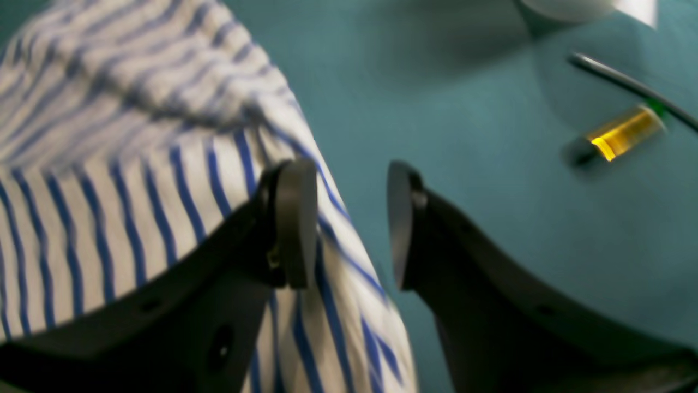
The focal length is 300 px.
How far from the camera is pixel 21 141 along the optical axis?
166 mm

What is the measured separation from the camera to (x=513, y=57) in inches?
7.10

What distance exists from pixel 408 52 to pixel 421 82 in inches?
0.81

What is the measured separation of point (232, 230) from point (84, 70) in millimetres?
170

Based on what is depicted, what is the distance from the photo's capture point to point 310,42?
0.183 m

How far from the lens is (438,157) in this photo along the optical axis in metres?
0.175

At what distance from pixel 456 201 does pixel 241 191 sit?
12.0 centimetres

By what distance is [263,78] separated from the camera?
17.3cm

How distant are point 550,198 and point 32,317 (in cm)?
29.1

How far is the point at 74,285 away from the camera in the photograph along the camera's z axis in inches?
6.18

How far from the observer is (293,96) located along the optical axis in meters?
0.177

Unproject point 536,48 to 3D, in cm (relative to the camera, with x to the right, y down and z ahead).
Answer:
(11.4, -9.0, 18.1)

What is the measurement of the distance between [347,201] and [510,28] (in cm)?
14.6

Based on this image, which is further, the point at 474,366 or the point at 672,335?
the point at 672,335

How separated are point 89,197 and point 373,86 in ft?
0.561

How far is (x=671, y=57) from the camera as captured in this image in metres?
0.180

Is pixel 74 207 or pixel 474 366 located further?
pixel 74 207

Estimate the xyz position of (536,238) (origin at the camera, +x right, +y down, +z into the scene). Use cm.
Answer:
(10.7, 2.4, 17.1)

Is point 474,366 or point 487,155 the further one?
point 487,155

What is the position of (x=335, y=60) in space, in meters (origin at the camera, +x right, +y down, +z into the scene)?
(-0.008, -0.083, 0.182)

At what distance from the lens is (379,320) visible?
0.149m
